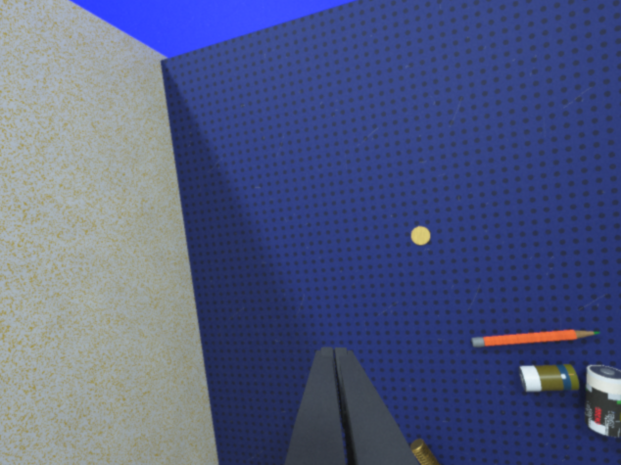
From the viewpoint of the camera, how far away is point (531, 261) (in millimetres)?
385

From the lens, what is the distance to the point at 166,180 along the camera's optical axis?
0.49 metres

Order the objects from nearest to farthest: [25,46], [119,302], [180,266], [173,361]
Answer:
[25,46] → [119,302] → [173,361] → [180,266]

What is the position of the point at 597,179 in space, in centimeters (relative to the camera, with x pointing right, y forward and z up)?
(30.4, 36.0, 5.6)

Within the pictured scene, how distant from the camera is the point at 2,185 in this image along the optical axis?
29.1 centimetres

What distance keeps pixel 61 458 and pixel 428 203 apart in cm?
45.7

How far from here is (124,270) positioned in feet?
1.32

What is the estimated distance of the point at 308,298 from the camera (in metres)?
0.47

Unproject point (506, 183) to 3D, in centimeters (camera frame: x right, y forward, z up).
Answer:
(22.2, 38.5, 5.5)

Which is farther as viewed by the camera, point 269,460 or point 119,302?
point 269,460

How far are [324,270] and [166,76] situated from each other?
36.7cm

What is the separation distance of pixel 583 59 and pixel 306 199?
13.20 inches

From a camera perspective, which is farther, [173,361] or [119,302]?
[173,361]

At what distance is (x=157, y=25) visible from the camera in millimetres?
1276

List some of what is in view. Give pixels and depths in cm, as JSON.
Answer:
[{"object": "coin", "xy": [420, 235], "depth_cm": 41.5}, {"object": "pencil", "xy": [531, 338], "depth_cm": 38.3}, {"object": "battery", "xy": [549, 378], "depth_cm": 36.8}]

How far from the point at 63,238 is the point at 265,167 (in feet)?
0.80

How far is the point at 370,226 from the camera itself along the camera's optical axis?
0.43 m

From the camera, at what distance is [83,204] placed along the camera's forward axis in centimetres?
36.1
